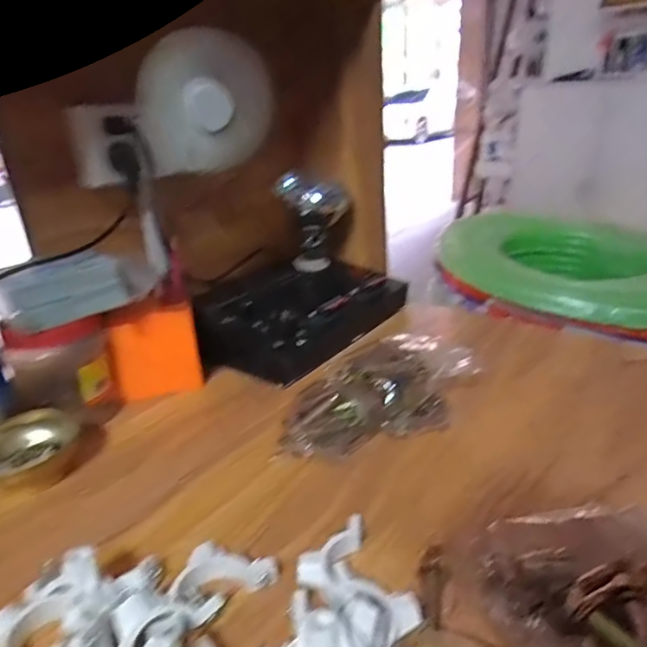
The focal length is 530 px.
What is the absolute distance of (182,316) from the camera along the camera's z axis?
2.093 ft

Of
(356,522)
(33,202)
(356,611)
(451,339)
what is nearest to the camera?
(356,611)

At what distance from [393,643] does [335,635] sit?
6.4 cm

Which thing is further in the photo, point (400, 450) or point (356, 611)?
point (400, 450)

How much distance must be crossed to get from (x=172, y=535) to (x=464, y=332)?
0.559m

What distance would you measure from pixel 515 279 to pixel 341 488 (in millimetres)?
563

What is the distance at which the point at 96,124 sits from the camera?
1.893 ft

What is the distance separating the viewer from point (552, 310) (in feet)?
2.668

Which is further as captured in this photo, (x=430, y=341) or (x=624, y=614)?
(x=430, y=341)

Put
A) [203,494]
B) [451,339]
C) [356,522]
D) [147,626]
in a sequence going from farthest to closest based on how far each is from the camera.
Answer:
[451,339]
[203,494]
[356,522]
[147,626]

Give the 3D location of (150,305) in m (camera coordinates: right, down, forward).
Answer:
(-0.203, -0.021, 0.617)

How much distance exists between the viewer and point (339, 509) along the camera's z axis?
0.450 metres

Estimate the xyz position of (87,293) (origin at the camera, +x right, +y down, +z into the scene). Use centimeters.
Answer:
(-24.7, -3.1, 55.2)

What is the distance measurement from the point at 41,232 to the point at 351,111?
0.471 m

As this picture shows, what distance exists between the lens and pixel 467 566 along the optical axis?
35.4 centimetres

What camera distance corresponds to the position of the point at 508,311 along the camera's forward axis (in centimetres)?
85.3

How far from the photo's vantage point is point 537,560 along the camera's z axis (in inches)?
13.47

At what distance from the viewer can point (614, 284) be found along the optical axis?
2.909ft

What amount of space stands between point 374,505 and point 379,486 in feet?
0.067

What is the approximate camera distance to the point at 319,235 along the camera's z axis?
0.857 metres

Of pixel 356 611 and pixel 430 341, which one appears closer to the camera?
pixel 356 611

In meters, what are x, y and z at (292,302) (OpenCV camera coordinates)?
(-0.054, -0.037, 0.929)

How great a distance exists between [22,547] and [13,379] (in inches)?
7.76
